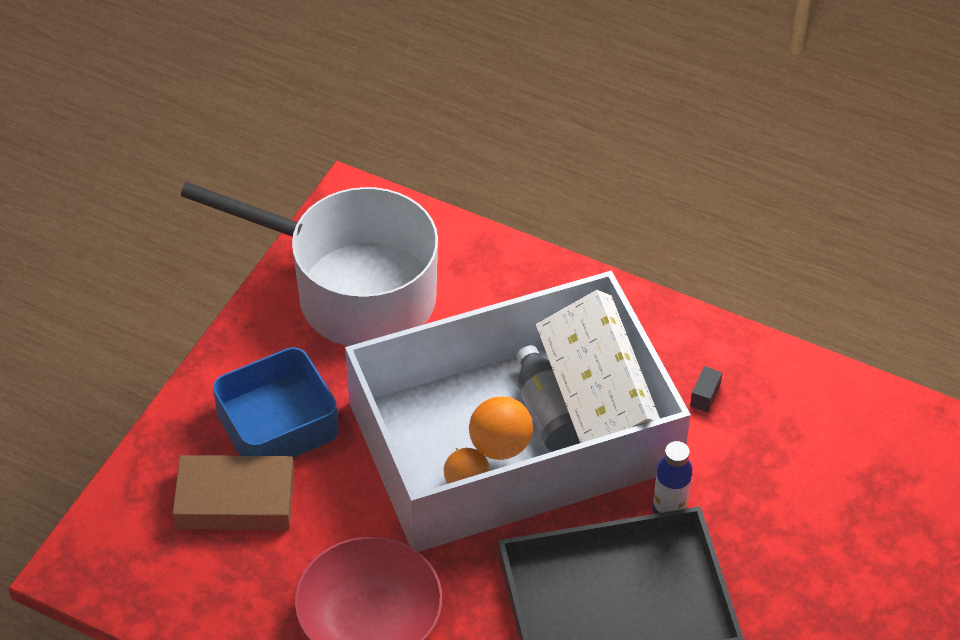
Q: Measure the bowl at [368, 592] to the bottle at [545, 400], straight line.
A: 0.35 m
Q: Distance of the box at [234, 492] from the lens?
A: 2.73 m
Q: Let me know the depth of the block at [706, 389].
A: 2.85 m
